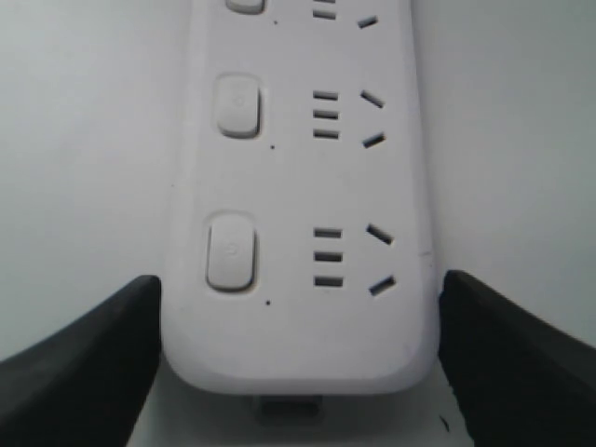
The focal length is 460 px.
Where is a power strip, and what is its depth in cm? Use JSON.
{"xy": [301, 286], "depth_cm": 11.5}
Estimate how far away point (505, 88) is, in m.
0.184
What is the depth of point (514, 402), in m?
0.085
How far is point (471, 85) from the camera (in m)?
0.181
